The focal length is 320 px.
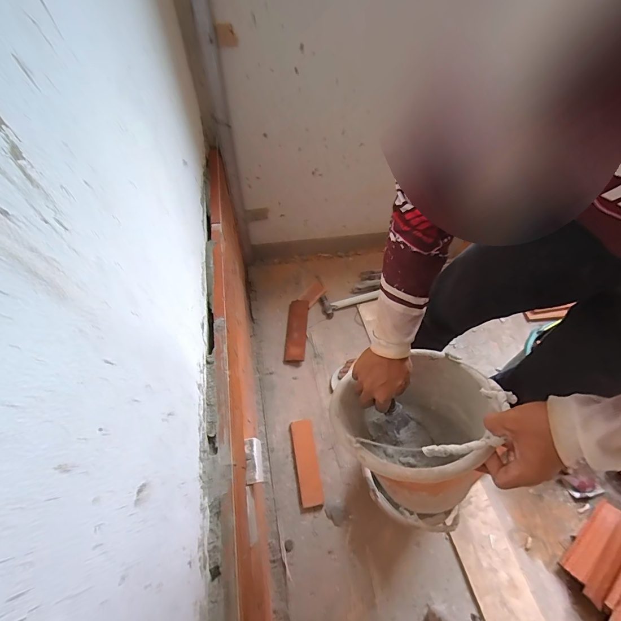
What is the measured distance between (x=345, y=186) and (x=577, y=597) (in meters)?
1.325

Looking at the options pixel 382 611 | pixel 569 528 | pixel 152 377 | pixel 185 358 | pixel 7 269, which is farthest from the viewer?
pixel 569 528

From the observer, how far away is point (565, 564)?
2.883ft

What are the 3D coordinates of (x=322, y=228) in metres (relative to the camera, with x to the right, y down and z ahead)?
(0.044, -0.310, 1.226)

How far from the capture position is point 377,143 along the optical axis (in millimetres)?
991

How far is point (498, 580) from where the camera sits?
860 mm

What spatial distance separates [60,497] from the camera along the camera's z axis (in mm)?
168

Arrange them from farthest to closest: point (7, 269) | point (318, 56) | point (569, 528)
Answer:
point (569, 528)
point (318, 56)
point (7, 269)

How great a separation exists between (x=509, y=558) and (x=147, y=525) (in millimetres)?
1044

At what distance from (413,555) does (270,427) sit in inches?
20.66

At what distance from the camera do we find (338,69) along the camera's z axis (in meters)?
0.770

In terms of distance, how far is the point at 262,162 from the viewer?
33.90 inches

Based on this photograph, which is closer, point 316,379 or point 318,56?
point 318,56

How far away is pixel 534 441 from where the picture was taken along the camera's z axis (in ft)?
1.099

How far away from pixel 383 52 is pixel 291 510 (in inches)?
48.24

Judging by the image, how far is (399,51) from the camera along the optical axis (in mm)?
811

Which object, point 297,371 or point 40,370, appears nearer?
point 40,370

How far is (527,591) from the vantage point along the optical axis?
0.856m

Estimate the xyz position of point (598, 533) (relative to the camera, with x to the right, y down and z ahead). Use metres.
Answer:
(0.802, 0.623, 0.905)

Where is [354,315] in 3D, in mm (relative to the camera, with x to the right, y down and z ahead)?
(166, 20, 1216)

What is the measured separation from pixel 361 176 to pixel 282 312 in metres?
0.537

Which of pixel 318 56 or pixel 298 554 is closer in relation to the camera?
pixel 318 56

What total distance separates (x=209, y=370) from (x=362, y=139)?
79.9 centimetres
